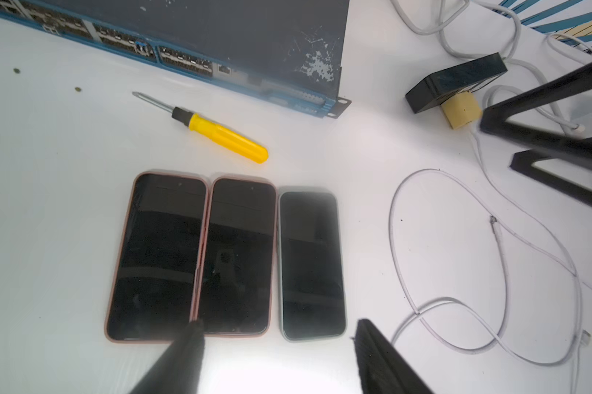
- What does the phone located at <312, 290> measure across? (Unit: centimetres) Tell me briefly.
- The phone located at <312, 290> has a width of 7 centimetres.
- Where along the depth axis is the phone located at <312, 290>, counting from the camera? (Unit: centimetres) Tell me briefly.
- The z-distance from the camera to the phone located at <312, 290> is 27 centimetres.
